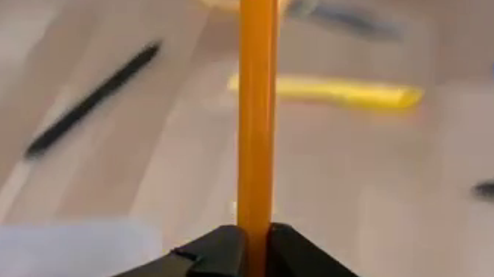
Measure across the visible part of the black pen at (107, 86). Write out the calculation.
Actual size ~ 14.3 cm
Opposite edges: (25, 157), (159, 43)
Apparent size = sqrt((159 - 25)**2 + (157 - 43)**2) = 176 px
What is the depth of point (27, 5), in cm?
45.7
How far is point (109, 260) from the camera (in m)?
0.280
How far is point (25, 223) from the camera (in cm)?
31.1
